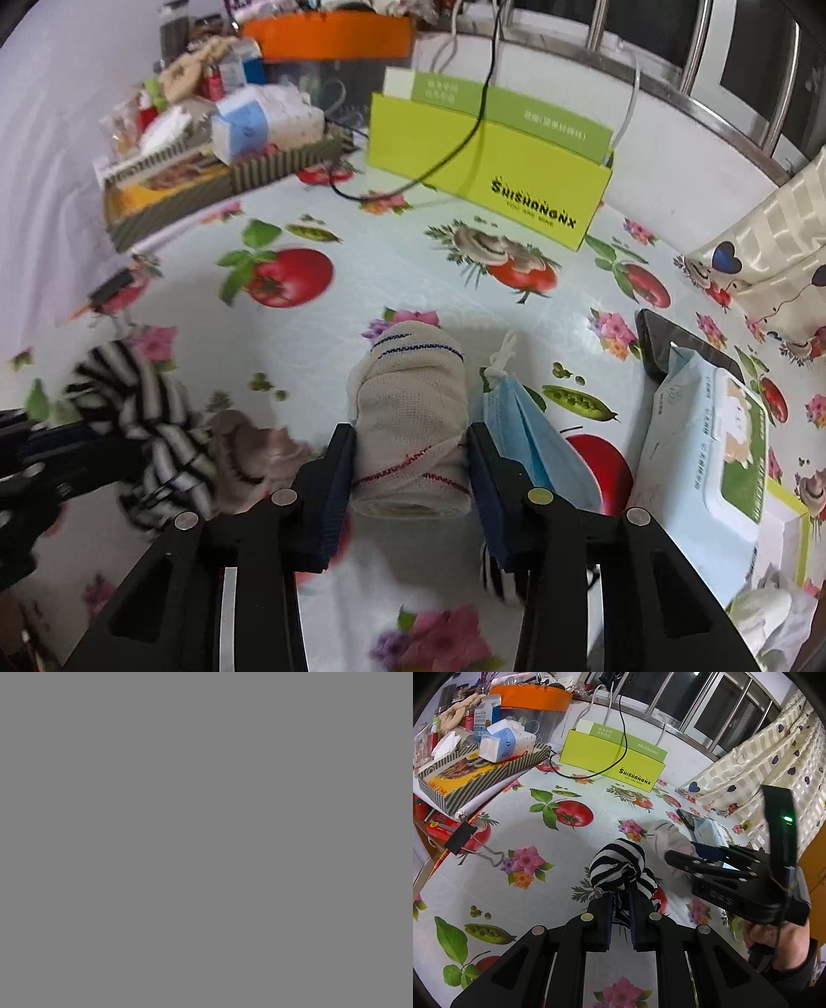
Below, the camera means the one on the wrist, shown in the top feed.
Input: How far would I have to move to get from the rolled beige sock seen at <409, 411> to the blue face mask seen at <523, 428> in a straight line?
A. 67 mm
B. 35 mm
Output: A.
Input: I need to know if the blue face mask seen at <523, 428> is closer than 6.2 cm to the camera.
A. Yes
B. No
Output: B.
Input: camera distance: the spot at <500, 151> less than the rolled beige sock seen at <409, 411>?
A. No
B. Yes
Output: A.
